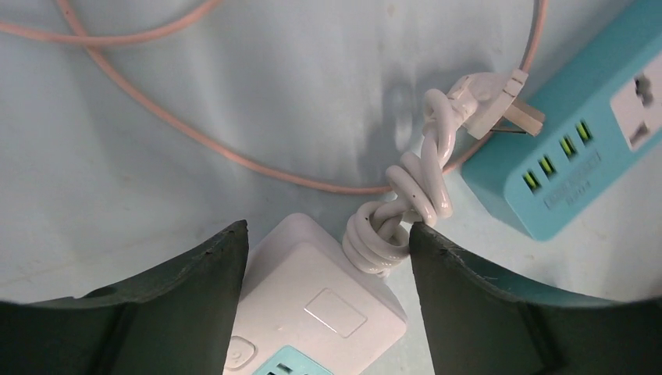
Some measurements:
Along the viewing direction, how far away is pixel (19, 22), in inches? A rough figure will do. Estimated at 4 in.
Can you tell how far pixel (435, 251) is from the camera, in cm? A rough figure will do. About 12 cm from the camera.
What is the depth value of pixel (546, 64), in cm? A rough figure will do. Pixel (546, 64) sits about 17 cm away.
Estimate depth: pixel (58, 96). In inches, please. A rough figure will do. Roughly 5 in.
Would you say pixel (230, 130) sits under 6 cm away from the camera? Nope.
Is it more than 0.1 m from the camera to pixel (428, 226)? Yep.
